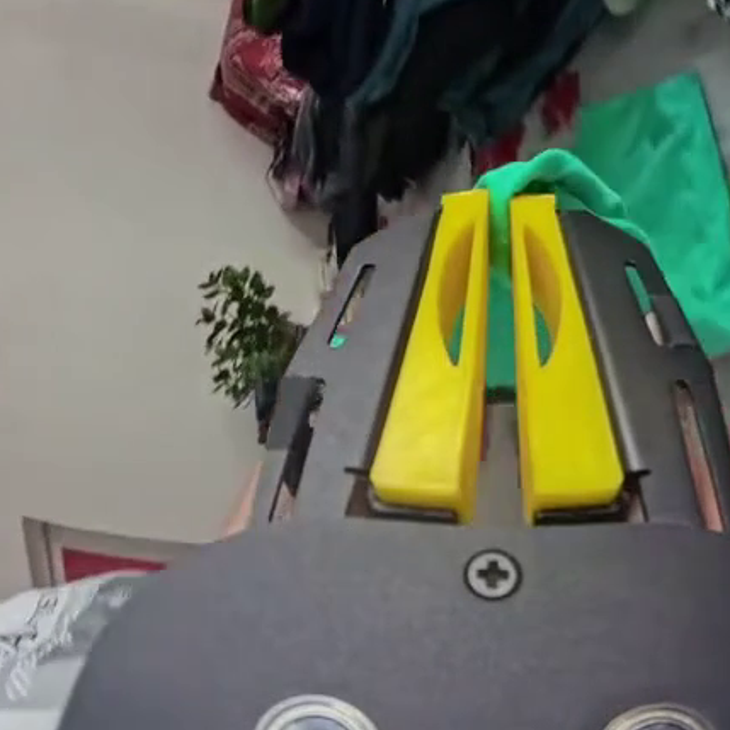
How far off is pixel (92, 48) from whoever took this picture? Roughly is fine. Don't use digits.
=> five feet
